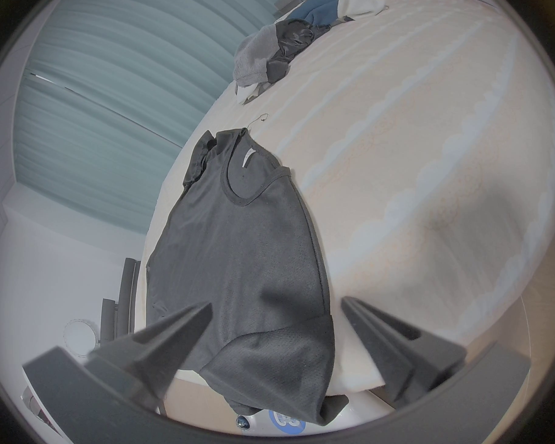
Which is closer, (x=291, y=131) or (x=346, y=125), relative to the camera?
(x=346, y=125)

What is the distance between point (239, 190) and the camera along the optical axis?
0.20m

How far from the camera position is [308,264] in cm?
10.4

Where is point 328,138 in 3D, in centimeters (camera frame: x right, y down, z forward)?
(4.8, -7.9, 13.5)

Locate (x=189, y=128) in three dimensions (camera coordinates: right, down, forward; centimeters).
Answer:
(-83.9, -90.8, 125.5)

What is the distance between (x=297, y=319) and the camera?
0.306 feet

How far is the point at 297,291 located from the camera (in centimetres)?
10.1

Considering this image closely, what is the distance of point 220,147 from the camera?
306mm

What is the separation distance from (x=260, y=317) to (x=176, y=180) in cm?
74.4

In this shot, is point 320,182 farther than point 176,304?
No

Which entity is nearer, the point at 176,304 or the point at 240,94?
the point at 176,304

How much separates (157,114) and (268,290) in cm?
176.4

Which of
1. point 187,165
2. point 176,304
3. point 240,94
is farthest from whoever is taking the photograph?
point 187,165

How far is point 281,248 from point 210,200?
18.3 centimetres

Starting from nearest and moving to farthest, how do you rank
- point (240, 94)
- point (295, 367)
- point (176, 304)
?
point (295, 367) < point (176, 304) < point (240, 94)

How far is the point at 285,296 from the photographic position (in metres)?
0.10

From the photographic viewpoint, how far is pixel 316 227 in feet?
0.38

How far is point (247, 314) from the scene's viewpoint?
121 mm

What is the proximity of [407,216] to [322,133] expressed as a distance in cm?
11.2

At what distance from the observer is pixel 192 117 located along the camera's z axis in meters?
1.19

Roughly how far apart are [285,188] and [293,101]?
16.2cm

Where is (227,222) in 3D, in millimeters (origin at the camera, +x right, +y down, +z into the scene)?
(-62, 1, 191)

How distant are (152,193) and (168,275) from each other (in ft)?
6.32
